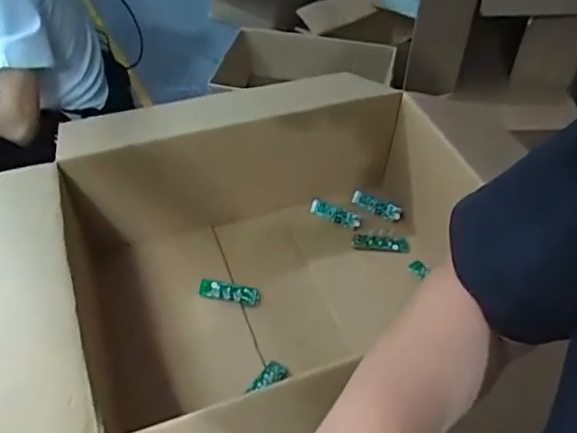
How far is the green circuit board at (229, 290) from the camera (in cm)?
95.6
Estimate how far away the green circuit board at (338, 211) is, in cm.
108.3
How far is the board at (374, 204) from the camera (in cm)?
109.7
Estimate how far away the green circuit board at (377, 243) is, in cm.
103.9
